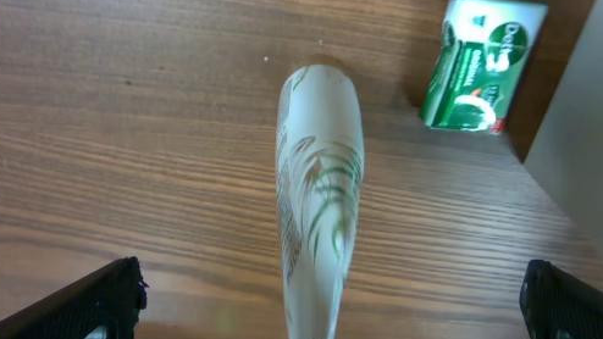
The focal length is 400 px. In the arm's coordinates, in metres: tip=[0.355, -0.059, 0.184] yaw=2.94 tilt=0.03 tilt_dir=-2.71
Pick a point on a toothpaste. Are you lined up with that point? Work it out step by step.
Toothpaste: at (317, 124)
Where the gripper would land: (329, 228)
Gap right in the picture ≈ -0.004 m
Gap up in the picture ≈ 0.013 m
Picture right, in the arm's axes = (cos(yaw), sin(yaw)) = (cos(2.94), sin(2.94)) = (-0.980, 0.200)
Picture up, in the arm's axes = (-sin(yaw), cos(yaw)) = (-0.200, -0.980)
Move = gap right × picture right + gap up × picture up = -0.004 × (-0.980, 0.200) + 0.013 × (-0.200, -0.980) = (0.001, -0.014) m
Goal = tip + move = (0.355, -0.059) + (0.001, -0.014) = (0.356, -0.073) m
Length of the move = √(0.001² + (-0.014)²) = 0.014 m
Lined up (within 0.02 m)? 0.014 < 0.02, so yes
